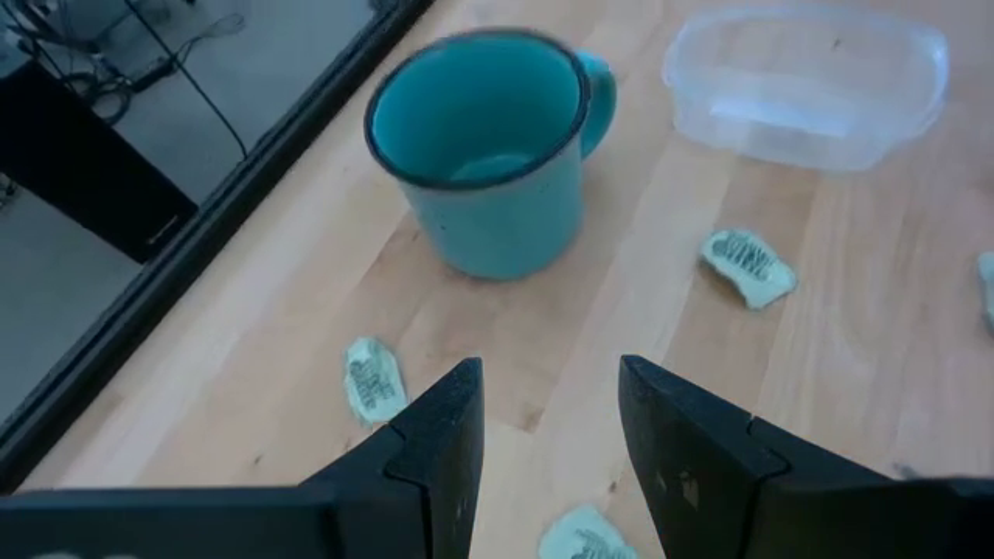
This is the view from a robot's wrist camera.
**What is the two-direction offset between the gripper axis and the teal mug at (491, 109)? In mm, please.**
Left 17mm, then up 51mm.

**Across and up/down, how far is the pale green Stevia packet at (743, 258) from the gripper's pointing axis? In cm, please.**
Right 12.2cm, then down 2.5cm.

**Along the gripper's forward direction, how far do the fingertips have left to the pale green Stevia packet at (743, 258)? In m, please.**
Roughly 0.168m.

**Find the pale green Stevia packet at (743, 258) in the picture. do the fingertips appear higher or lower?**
Lower.

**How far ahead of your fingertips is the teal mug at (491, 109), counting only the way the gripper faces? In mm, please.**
Roughly 226mm.

